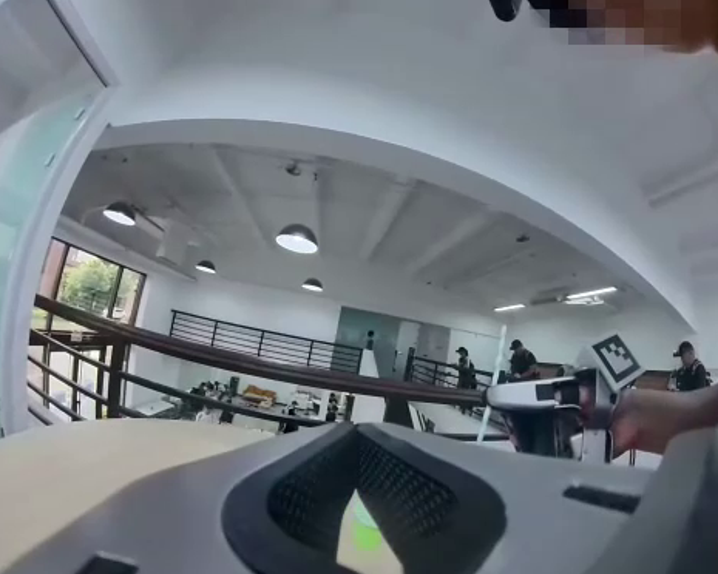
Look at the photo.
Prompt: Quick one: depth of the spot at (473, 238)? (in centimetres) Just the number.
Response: 422

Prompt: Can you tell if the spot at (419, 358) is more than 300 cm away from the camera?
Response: yes

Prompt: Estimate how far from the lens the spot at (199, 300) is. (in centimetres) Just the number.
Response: 588

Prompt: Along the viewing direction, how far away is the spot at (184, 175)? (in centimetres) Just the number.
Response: 319

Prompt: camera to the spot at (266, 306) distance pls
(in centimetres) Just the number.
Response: 623

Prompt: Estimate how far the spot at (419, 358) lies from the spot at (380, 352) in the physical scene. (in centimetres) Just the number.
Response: 117

